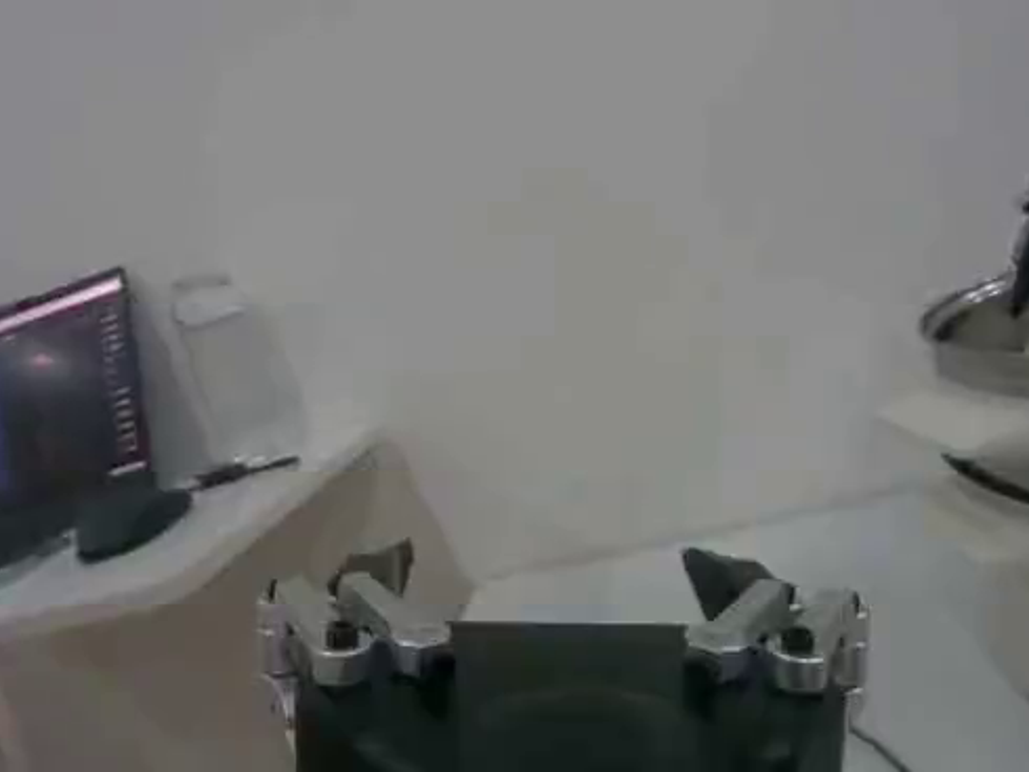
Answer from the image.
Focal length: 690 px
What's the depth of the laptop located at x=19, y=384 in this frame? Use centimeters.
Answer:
82cm
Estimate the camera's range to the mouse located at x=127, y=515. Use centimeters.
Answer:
54cm
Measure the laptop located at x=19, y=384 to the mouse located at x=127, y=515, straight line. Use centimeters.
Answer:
42cm
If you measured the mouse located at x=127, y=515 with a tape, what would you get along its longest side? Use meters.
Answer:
0.10m
